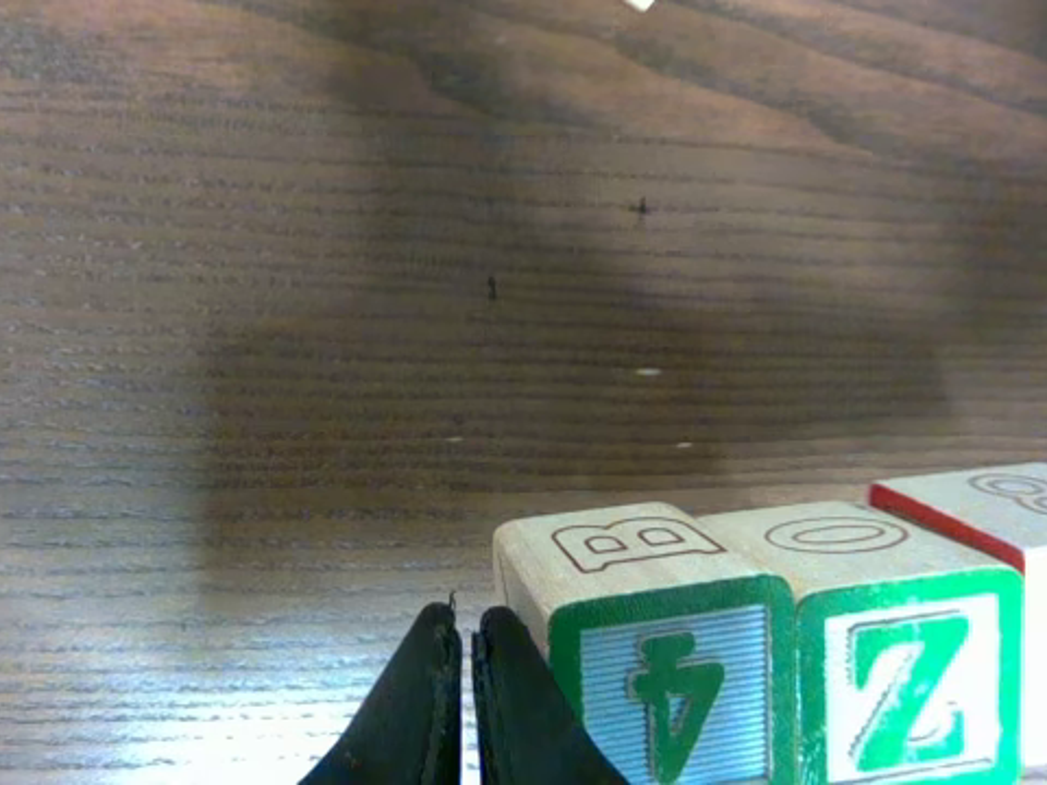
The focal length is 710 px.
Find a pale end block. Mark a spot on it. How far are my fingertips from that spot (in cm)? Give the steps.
Where the fingertips would meet: pixel (464, 644), depth ≈ 9.5 cm
Pale end block: pixel (653, 611), depth ≈ 7.8 cm
Forward = object depth - fingertip depth = 7.8 - 9.5 = -1.7 cm
Right of the fingertips ≈ 2.1 cm
Down from the fingertips ≈ -1.0 cm
Straight-line distance = √(forward² + right² + down²) = √((-1.7)² + 2.1² + (-1.0)²) = 2.9 cm
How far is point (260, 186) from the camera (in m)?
0.137
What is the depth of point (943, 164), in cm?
17.1
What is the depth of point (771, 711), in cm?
8.0
